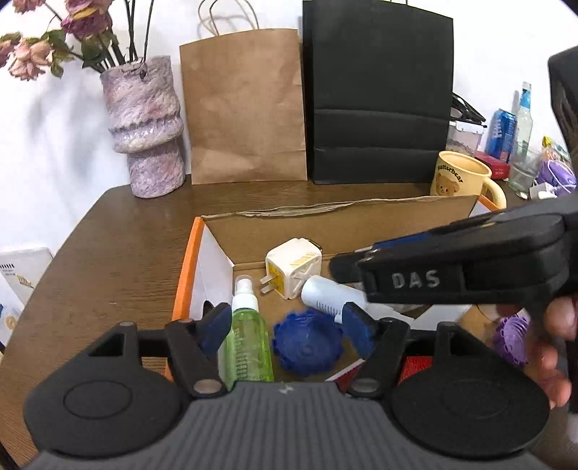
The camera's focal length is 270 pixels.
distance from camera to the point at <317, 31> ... 0.307m.
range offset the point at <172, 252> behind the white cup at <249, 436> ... Not in view.
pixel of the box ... <217, 253>
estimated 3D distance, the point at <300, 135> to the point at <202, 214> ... 0.205m.
